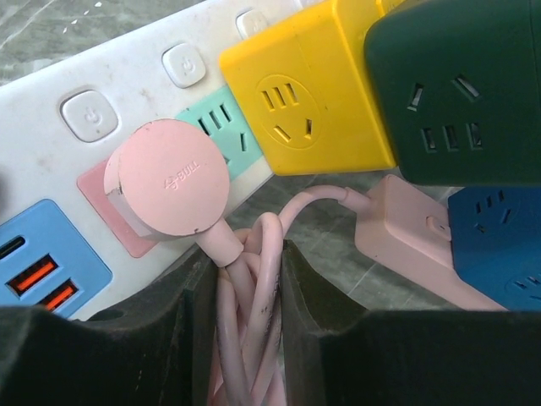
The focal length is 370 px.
farther from lens, the round pink plug at 165,190 or the yellow cube adapter at 305,93: The yellow cube adapter.
depth reading for the white power strip at 26,101: 108 mm.
viewer distance to point 186,74: 140 mm.
the blue cube at 525,245 depth estimate: 161 mm.
far object the pink strip at 407,245 vs point 200,96: The pink strip at 407,245.
